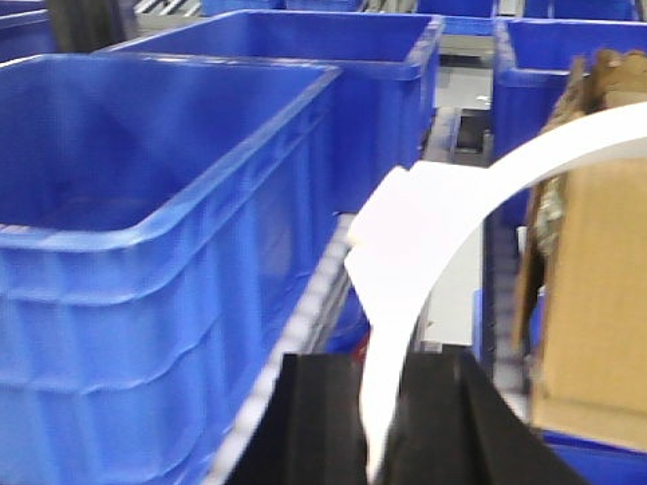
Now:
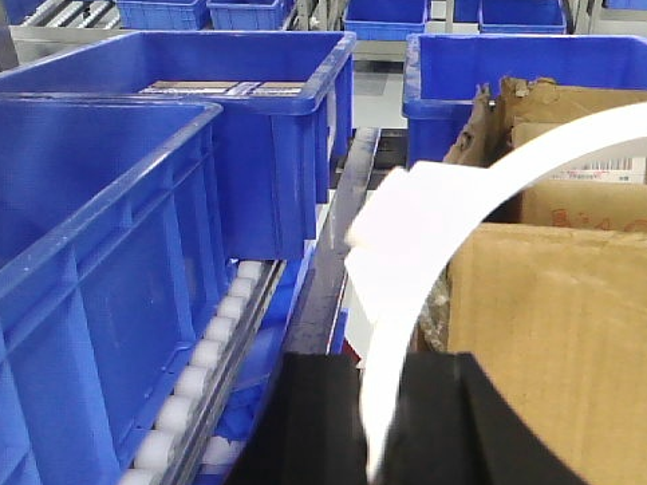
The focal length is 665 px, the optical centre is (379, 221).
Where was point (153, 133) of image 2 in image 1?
[278, 91]
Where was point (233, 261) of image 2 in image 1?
[335, 213]
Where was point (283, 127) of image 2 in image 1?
[389, 92]
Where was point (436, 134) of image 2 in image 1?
[528, 102]
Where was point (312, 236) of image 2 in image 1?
hidden
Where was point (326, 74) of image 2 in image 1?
[425, 47]
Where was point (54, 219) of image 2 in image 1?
[185, 166]
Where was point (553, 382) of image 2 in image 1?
out of view
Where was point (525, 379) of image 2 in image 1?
[623, 285]
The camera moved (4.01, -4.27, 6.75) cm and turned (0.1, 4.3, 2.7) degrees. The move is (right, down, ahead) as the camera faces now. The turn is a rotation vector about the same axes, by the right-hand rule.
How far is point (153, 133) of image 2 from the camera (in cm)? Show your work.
Same point in image 1: (278, 91)
Lens distortion: small
With the camera's turn undone = (278, 91) rotated by (-0.1, -4.3, -2.7) degrees = (220, 96)
Parallax in x = 220 - 153 = 67 px
Pixels from centre = 220 - 379 = -159 px
Depth = (focal length * move right - pixels from centre * move ahead) / parallax = (665 * 4.01 - (-159) * 6.75) / 67 = (2666.65 - (-1073.25)) / 67 = 3739.9 / 67 = 55.8 cm
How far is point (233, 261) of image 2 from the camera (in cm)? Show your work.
Same point in image 1: (335, 213)
Lens distortion: small
With the camera's turn undone = (335, 213) rotated by (-0.1, -4.3, -2.7) degrees = (284, 217)
Parallax in x = 284 - 233 = 51 px
Pixels from centre = 284 - 379 = -95 px
Depth = (focal length * move right - pixels from centre * move ahead) / parallax = (665 * 4.01 - (-95) * 6.75) / 51 = (2666.65 - (-641.25)) / 51 = 3307.9 / 51 = 64.9 cm
